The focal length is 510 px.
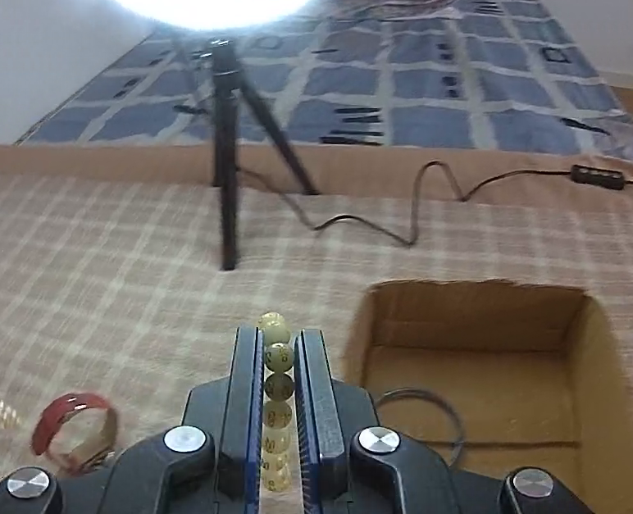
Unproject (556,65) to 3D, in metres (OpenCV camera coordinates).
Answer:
(0.466, -0.351, 0.837)

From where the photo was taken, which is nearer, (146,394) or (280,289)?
(146,394)

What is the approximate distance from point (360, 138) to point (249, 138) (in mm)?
148

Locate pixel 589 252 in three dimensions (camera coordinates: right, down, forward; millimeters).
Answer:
(264, 1, 439)

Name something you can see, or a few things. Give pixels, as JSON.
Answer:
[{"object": "pale green bead bracelet", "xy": [277, 397]}]

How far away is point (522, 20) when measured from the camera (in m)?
1.053

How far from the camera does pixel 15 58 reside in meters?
0.708

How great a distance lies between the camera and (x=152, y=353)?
1.269ft

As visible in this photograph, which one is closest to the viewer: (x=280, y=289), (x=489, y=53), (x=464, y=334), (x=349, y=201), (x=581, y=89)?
(x=464, y=334)

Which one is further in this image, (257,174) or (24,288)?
(257,174)

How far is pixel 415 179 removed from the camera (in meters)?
0.541

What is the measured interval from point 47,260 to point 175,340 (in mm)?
193

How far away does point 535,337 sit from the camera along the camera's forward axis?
34.8 centimetres

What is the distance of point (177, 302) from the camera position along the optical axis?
42.9cm

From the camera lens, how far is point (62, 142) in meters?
0.703

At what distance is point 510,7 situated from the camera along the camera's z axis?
3.708 ft

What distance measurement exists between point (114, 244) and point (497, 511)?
48.2cm

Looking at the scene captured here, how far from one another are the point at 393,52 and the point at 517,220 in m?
0.542
